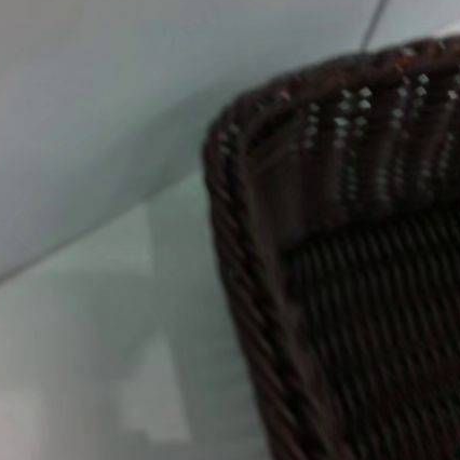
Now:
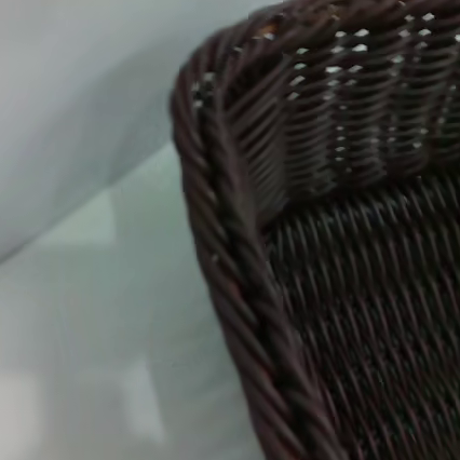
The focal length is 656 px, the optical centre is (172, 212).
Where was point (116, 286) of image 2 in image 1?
[145, 292]
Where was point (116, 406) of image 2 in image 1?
[140, 399]
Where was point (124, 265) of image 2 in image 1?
[154, 273]
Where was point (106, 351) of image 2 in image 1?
[134, 349]
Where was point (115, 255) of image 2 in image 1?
[145, 264]
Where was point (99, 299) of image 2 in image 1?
[130, 302]
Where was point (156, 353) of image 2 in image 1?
[179, 354]
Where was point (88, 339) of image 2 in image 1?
[118, 337]
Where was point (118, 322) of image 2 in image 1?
[146, 324]
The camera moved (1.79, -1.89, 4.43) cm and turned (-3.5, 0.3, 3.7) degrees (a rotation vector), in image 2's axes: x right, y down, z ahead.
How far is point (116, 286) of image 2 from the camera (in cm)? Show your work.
In image 1: (145, 292)
Lens distortion: small
Without the rotation = (145, 292) rotated by (3.5, -0.3, -3.7) degrees = (146, 253)
Disparity in y = 253 − 286 = -33 px
Pixels from centre = 253 − 212 = 41 px
Depth = (focal length × move down − pixels from centre × move ahead) / disparity = (656 × (-1.89) − 41 × 4.43) / (-33) = (-1239.84 − 181.63) / (-33) = -1421.47 / (-33) = 43.1 cm
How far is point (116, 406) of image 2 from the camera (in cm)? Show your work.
In image 1: (140, 399)
Lens distortion: small
Without the rotation = (140, 399) rotated by (3.5, -0.3, -3.7) degrees = (148, 358)
Disparity in y = 358 − 406 = -48 px
Pixels from centre = 358 − 212 = 146 px
Depth = (focal length × move down − pixels from centre × move ahead) / disparity = (656 × (-1.89) − 146 × 4.43) / (-48) = (-1239.84 − 646.78) / (-48) = -1886.62 / (-48) = 39.3 cm
